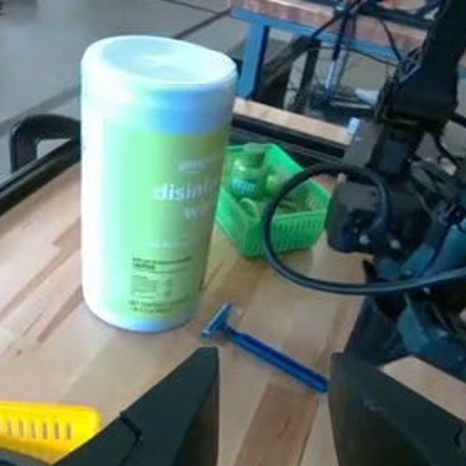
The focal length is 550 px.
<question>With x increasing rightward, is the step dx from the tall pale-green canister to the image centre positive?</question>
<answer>yes</answer>
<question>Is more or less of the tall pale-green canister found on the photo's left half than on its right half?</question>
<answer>more</answer>
